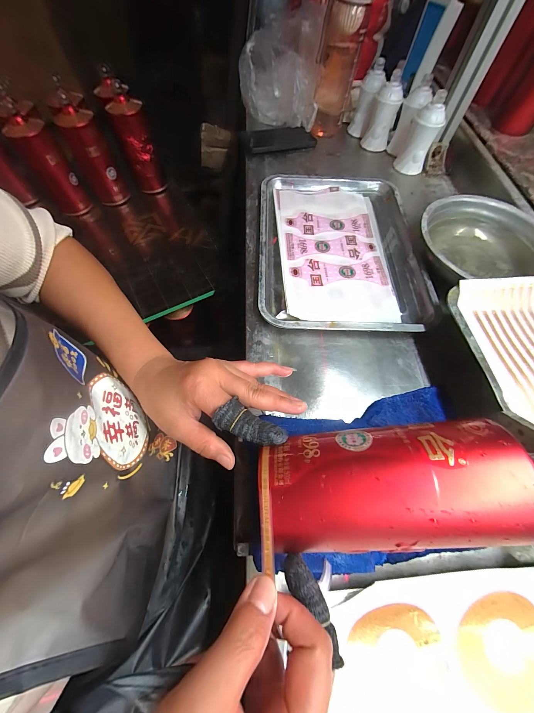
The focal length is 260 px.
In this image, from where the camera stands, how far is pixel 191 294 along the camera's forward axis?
22.02 inches

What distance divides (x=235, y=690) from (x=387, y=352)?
1.117 ft

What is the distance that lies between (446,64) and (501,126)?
0.20 meters

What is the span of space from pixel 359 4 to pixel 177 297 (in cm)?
61.1

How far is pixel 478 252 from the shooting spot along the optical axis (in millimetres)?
431

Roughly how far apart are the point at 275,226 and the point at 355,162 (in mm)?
300

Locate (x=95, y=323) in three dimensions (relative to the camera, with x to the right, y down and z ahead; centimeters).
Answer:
(-18.2, -3.5, 27.2)

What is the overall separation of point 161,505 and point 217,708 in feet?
0.38

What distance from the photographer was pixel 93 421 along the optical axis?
196 millimetres

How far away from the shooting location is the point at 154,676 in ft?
0.41

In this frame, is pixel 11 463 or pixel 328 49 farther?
pixel 328 49

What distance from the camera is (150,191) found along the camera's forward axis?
2.344ft

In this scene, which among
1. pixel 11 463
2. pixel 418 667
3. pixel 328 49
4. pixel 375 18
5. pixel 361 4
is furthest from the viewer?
pixel 375 18

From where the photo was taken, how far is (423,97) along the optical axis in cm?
49.4

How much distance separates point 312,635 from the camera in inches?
5.36

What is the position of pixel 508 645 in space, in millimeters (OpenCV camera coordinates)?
(209, 249, 222)

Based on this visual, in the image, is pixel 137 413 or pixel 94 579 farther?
pixel 137 413

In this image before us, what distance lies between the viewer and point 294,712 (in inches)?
4.58

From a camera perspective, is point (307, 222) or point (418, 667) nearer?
point (418, 667)

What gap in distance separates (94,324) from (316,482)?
265 mm

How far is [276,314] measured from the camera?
0.36 m

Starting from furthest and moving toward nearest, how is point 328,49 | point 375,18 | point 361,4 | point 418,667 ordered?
point 375,18, point 328,49, point 361,4, point 418,667

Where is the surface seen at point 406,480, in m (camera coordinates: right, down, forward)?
(0.090, 0.080, 0.166)
